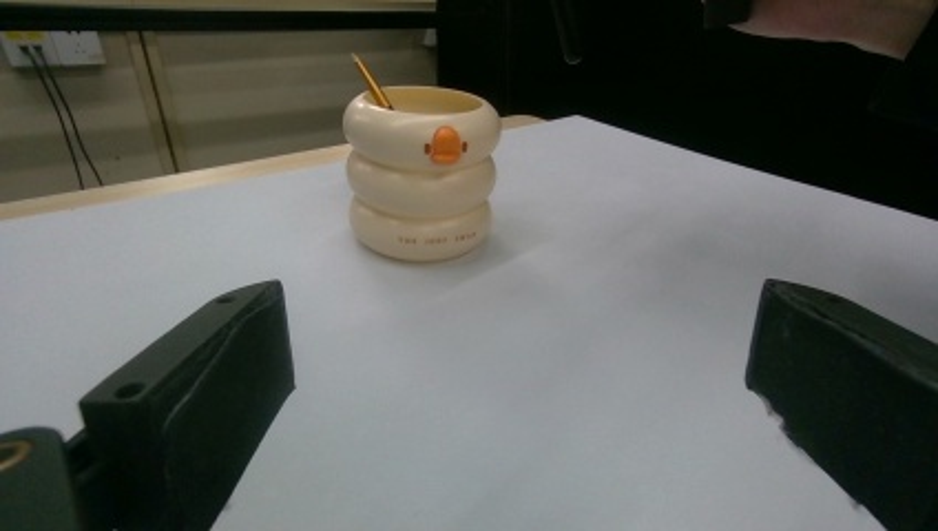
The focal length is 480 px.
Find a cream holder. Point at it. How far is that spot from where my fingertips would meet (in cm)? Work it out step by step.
Where the fingertips would meet: at (513, 293), depth ≈ 11.2 cm
Cream holder: at (419, 164), depth ≈ 28.3 cm
Ahead = object depth - fingertip depth = 28.3 - 11.2 = 17.1 cm
Right of the fingertips ≈ -3.9 cm
Down from the fingertips ≈ -6.6 cm
Distance = sqrt(ahead^2 + right^2 + down^2) = sqrt(17.1^2 + (-3.9)^2 + (-6.6)^2) = 18.7 cm
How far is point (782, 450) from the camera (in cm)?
21.2
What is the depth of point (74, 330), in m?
0.244
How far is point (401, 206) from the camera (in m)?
0.300
